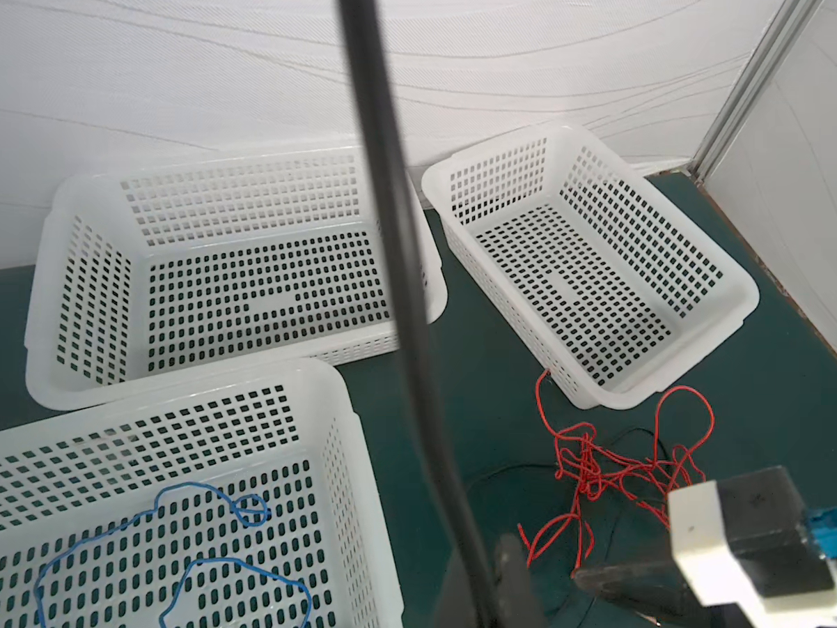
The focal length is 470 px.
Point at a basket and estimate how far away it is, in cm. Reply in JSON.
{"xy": [609, 281], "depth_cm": 63.7}
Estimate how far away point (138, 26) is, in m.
0.41
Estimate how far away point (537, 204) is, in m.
0.70
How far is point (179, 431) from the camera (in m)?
0.39
